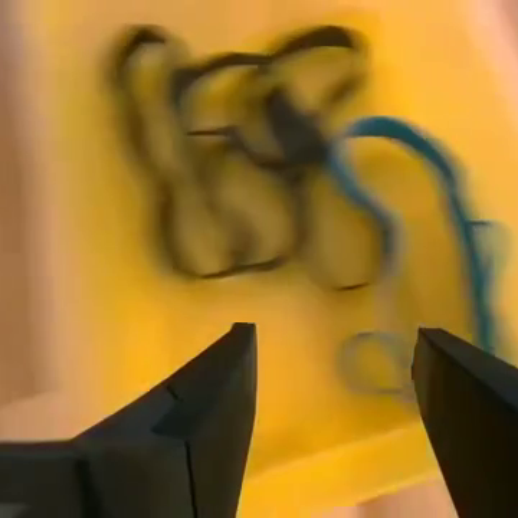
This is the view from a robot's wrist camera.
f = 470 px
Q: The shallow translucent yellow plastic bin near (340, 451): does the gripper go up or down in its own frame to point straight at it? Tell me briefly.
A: Move down.
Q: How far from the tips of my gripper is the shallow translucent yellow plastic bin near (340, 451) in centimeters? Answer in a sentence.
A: From the end effector fingertips to the shallow translucent yellow plastic bin it is 12.4 cm.
